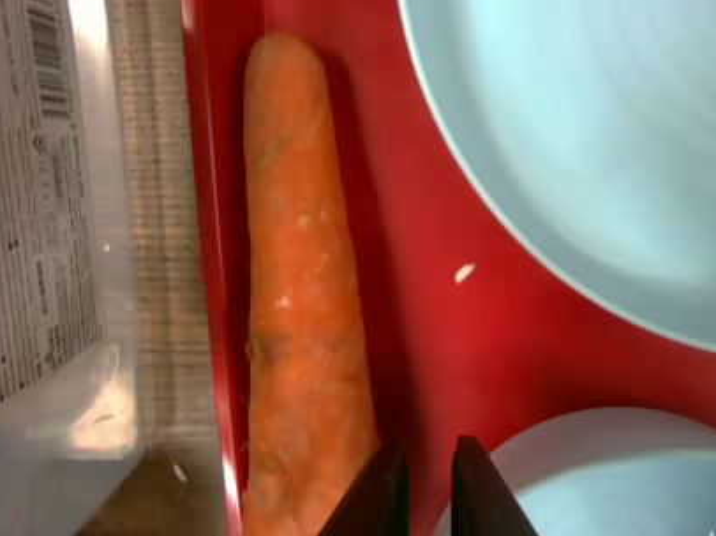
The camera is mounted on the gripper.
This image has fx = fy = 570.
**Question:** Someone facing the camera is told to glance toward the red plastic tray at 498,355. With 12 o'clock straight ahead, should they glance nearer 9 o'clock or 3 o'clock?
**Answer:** 9 o'clock

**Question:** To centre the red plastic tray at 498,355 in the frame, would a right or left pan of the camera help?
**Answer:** right

